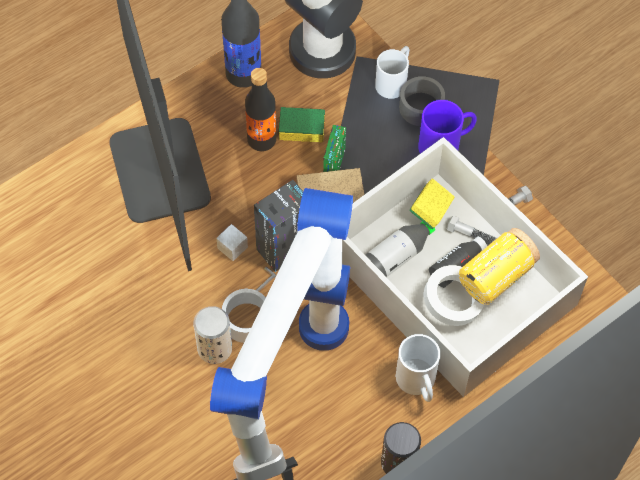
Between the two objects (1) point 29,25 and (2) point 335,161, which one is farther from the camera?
(1) point 29,25

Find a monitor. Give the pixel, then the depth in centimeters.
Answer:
[142, 155], 297.6 centimeters

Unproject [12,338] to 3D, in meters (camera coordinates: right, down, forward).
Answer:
(-0.586, 0.188, 2.790)

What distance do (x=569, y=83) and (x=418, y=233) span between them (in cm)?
130.4

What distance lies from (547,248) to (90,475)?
37.36 inches

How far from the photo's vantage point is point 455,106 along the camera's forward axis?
114.98 inches

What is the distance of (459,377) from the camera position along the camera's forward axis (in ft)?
8.843

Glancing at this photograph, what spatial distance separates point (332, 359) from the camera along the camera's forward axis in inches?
109.28

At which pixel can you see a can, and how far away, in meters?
[213,335], 2.663 meters

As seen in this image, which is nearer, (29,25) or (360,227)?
(360,227)

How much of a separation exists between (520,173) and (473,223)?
0.961 m

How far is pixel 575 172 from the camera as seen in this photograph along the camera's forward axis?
12.606 ft

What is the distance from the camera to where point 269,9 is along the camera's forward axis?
408.7 cm

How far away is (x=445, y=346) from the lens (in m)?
2.659

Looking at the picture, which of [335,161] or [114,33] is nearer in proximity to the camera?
[335,161]

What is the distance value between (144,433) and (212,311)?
0.259 meters

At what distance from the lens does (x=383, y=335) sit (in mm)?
2800

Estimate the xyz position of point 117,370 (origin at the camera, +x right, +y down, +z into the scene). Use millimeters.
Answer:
(-382, 246, 2761)

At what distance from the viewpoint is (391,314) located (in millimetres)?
2791
